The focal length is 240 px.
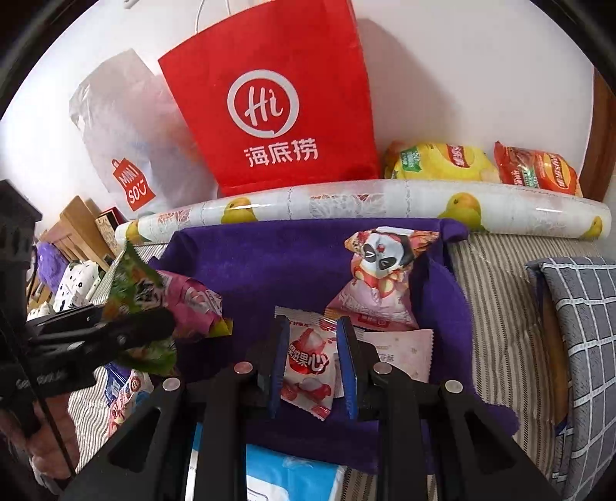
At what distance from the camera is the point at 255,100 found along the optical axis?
20.7 cm

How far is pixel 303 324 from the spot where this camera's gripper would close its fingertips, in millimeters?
47

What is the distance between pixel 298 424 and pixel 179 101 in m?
0.36

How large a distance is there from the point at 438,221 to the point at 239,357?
8.74 inches

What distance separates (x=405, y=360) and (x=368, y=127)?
222 millimetres

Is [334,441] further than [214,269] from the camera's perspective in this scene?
No

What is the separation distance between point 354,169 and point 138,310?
0.827 feet

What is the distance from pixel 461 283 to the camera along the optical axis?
0.20m

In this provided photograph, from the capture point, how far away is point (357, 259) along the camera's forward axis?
0.586 ft

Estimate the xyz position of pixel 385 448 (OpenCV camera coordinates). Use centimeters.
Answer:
(1.9, 4.9, 4.6)

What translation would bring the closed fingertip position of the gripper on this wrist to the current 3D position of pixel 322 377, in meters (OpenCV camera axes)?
(0.005, 0.041, 0.019)

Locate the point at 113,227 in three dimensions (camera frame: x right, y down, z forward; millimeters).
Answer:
(-671, -118, 582)

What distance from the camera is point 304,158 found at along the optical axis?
0.852ft

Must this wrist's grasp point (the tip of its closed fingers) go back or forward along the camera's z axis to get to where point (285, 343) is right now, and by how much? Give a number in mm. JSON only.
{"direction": "back", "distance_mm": 29}

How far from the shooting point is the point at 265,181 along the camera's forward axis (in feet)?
0.98

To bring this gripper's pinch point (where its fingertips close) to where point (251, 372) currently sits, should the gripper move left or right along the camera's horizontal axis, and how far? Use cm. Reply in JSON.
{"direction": "left", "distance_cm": 2.3}

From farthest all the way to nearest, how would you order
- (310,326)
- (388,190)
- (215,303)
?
1. (388,190)
2. (215,303)
3. (310,326)

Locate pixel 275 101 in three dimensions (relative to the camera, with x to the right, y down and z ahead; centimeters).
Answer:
(-4.0, -16.9, 20.6)

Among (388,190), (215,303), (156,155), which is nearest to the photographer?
(215,303)

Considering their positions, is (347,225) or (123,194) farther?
(123,194)

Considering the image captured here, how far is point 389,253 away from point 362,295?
36 millimetres

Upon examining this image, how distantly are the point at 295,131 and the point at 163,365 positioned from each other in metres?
0.25

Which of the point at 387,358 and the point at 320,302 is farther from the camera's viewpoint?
the point at 320,302

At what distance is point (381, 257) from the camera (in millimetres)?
165

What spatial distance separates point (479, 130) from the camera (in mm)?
262

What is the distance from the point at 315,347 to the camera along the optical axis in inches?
6.33

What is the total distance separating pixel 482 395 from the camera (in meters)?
0.13
